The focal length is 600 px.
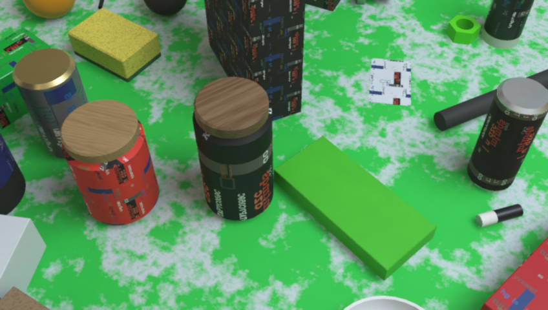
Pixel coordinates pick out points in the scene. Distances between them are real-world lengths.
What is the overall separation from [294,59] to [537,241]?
332 mm

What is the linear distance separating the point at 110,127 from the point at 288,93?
0.768 ft

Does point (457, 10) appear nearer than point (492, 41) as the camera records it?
No

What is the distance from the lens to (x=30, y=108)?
2.141ft

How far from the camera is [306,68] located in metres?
0.817

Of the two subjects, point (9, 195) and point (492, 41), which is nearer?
point (9, 195)

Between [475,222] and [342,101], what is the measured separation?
9.06 inches

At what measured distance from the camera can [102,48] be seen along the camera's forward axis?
30.98 inches

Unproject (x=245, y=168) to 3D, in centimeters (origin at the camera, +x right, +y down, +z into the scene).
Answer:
(-2.8, 1.3, 58.4)

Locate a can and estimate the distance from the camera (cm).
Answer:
[50,92], 63.1 cm

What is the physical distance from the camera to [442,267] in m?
0.619

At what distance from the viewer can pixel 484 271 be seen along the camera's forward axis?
2.021 feet

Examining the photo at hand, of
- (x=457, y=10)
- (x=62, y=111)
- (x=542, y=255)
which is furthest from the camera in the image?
(x=457, y=10)

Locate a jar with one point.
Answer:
[234, 146]

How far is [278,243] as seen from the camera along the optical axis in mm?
639

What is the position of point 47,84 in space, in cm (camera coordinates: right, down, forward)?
(-23.8, -7.4, 62.5)

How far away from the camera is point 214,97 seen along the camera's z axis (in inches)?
22.34

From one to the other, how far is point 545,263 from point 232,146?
0.310 m

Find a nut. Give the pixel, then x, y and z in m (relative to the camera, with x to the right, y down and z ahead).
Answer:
(463, 30), at (0.264, -0.175, 0.834)

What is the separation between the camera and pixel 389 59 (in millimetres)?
825
